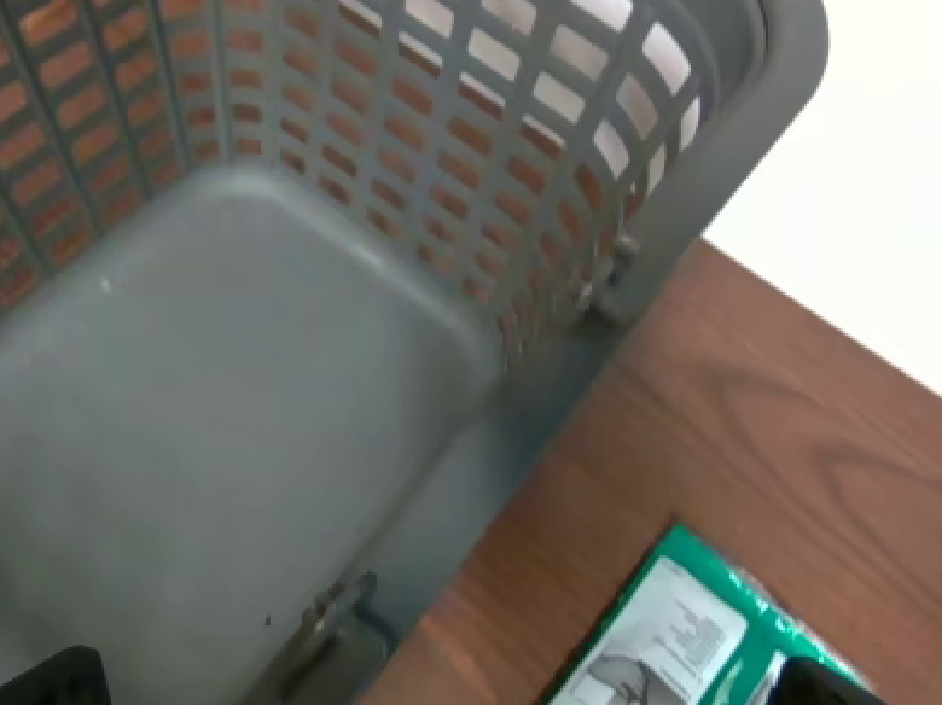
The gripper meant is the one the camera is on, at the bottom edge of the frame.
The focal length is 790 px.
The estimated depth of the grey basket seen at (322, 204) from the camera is 50cm.
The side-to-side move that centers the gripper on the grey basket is 8cm to the left.
